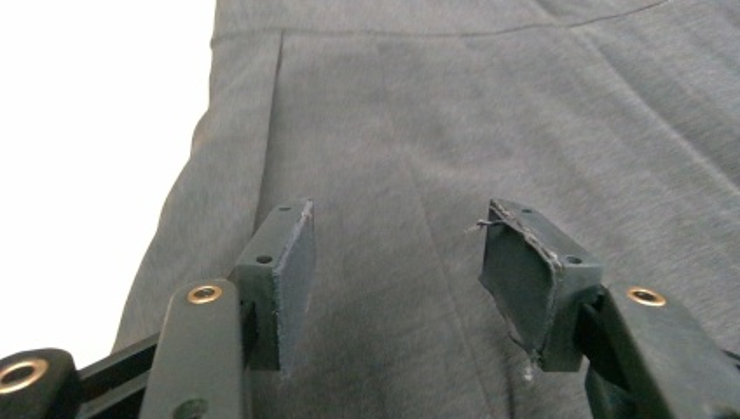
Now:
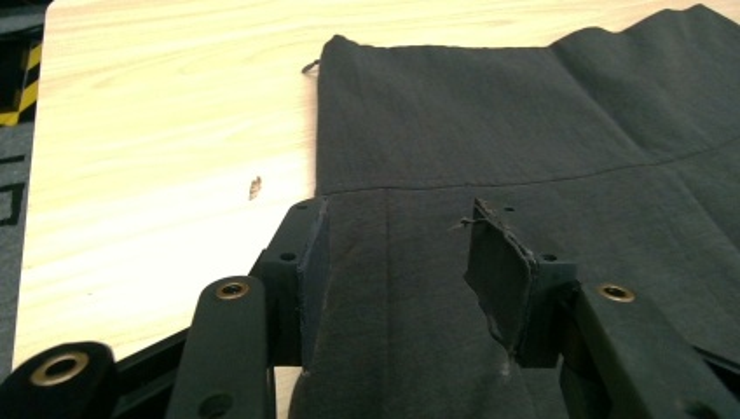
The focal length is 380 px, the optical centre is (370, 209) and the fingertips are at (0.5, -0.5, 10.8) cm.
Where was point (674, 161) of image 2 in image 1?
[583, 24]
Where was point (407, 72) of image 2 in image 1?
out of view
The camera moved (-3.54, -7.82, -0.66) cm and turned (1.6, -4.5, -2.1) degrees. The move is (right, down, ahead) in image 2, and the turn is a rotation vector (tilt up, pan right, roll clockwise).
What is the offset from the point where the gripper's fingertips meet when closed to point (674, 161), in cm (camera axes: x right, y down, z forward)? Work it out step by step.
In image 1: (583, 24)
Lens distortion: small
Without the rotation = (583, 24) rotated by (-1.6, 4.5, 2.1) degrees = (628, 37)
Parallax in y = 37 - 161 = -124 px
Pixels from centre = 37 - 209 = -172 px
Depth = (focal length * move down - pixels from centre * move ahead) / parallax = (380 * (-7.82) - (-172) * (-0.66)) / (-124) = (-2971.6 - 113.52) / (-124) = -3085.12 / (-124) = 24.9 cm
Right of the camera ≈ 20.2 cm
Down from the camera ≈ -3.2 cm
From the fingertips = (right, down, depth) - fingertips = (20.2, -3.2, 24.9) - (0.5, -0.5, 10.8) = (19.7, -2.7, 14.1) cm
Would closing now pinch that exact spot? no
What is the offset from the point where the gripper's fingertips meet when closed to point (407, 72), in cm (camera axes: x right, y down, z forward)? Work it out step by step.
In image 1: out of view, so can't triangulate
Depth ≈ 26.5 cm
Right of the camera = (x - centre x) * depth / focal length = (407 - 370) * 26.5 / 380 = 2.6 cm
Down from the camera = (y - centre y) * depth / focal length = (72 - 209) * 26.5 / 380 = -9.6 cm
From the fingertips = (right, down, depth) - fingertips = (2.6, -9.6, 26.5) - (0.5, -0.5, 10.8) = (2.1, -9.1, 15.7) cm
Would closing now pinch that exact spot? no
